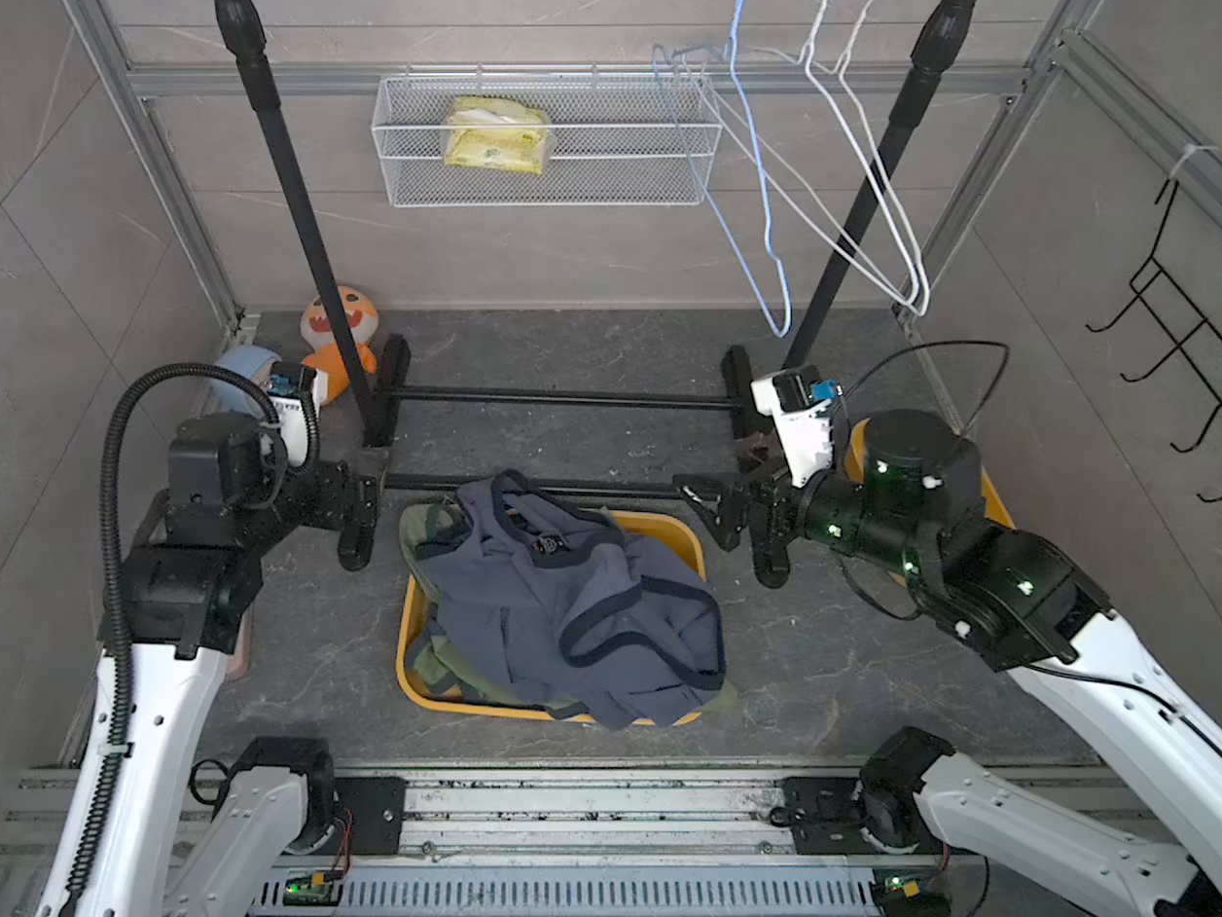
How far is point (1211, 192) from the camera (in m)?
0.688
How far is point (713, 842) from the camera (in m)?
0.742
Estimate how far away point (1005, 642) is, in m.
0.457
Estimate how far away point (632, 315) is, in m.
1.232
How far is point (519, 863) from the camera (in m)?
0.730
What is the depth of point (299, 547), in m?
0.956
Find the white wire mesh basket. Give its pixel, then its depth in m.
(463, 141), 0.883 m
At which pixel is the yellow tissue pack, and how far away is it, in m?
(484, 131), 0.879 m
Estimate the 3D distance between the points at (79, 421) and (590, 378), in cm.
70.8
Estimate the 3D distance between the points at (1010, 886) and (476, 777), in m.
0.553
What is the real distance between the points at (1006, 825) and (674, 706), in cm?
27.8
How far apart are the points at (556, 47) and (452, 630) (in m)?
0.726
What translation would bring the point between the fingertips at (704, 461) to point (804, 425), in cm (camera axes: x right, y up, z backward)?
5.5, 4.2, 9.9
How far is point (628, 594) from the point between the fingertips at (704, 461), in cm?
15.5
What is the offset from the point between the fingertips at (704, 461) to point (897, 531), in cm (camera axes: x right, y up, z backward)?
10.5, -3.1, 14.8
